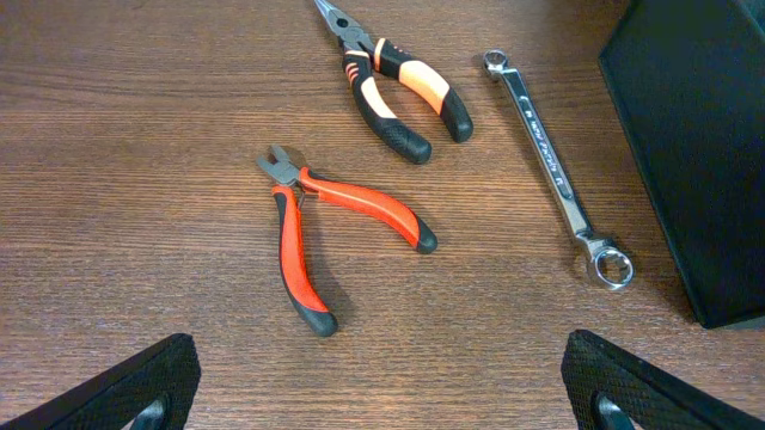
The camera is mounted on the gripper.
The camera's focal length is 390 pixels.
Query: Suppose the picture is rotated 360 degrees. Which side of the gripper would the red cutters then be on, right or left?
Result: left
Query: Suppose a hand presses on the camera-view right side of the red cutters and shoves it sideways; will the red cutters go toward the gripper or away from the gripper?
Result: away from the gripper
